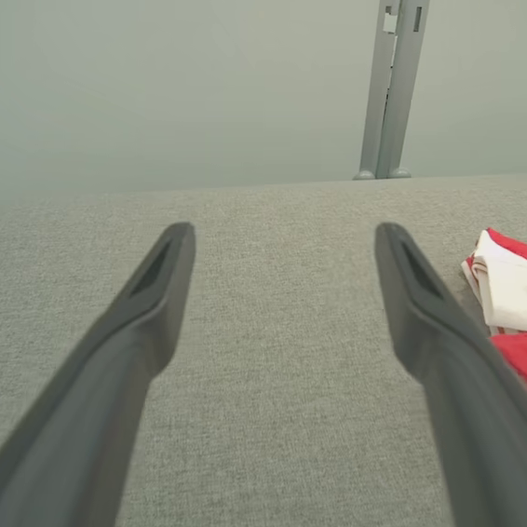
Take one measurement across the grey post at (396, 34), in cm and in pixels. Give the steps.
Actual size: about 7.2 cm
Edges: (377, 32), (423, 38)
Size in the image = sqrt((423 - 377)^2 + (38 - 32)^2) = 46 px
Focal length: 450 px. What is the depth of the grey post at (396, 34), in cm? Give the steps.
Distance = focal length * actual size / size in the image = 450 * 7.2 / 46 = 70.4 cm
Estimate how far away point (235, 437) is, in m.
0.208
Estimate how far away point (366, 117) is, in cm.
73.1
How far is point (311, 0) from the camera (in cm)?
63.0
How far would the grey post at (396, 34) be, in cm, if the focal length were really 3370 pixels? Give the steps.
Distance = focal length * actual size / size in the image = 3370 * 7.2 / 46 = 527.5 cm
